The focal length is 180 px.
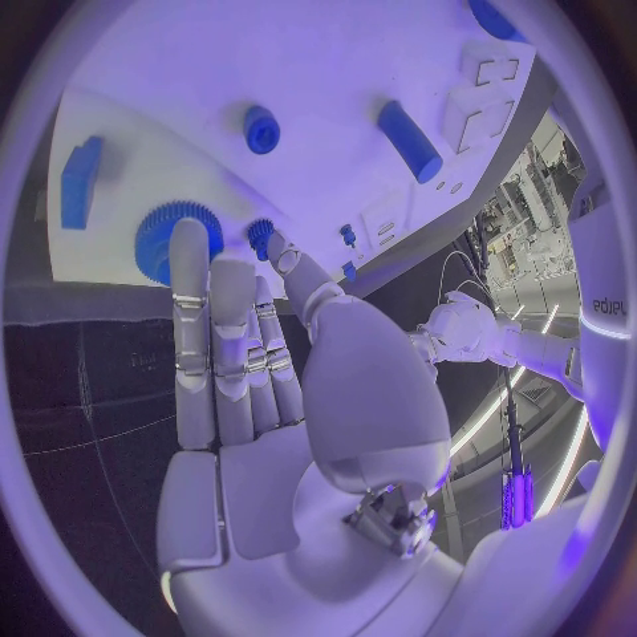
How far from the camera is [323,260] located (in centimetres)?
24.1

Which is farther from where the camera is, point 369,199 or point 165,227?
point 369,199

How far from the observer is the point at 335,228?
0.593 feet

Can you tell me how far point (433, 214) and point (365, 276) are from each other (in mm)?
212

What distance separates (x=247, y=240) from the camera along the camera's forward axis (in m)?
0.138

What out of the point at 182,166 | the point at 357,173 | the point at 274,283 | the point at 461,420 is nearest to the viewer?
the point at 182,166

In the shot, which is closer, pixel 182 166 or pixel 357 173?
pixel 182 166

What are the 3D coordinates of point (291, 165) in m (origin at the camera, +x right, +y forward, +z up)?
(-0.012, 0.084, 0.067)

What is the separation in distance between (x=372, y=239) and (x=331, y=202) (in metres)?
0.114

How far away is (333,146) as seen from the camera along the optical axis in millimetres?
82

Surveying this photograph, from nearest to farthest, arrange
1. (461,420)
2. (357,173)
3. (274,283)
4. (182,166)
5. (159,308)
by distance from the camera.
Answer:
1. (182,166)
2. (357,173)
3. (159,308)
4. (274,283)
5. (461,420)

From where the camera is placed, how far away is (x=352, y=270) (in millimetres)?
285

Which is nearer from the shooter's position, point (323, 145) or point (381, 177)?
point (323, 145)

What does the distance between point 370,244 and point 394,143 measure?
0.612ft

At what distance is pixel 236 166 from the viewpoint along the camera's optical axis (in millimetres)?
70

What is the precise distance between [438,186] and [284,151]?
0.197 m

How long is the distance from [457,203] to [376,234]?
196 millimetres

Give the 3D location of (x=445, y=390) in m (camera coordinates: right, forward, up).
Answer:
(0.897, 0.976, -0.393)

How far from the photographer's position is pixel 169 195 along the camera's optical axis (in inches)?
2.74

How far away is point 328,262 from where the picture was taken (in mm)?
252

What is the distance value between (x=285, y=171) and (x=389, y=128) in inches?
2.34

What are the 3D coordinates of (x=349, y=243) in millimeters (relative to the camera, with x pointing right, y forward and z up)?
(41, 189, 66)

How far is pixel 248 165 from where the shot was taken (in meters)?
0.072
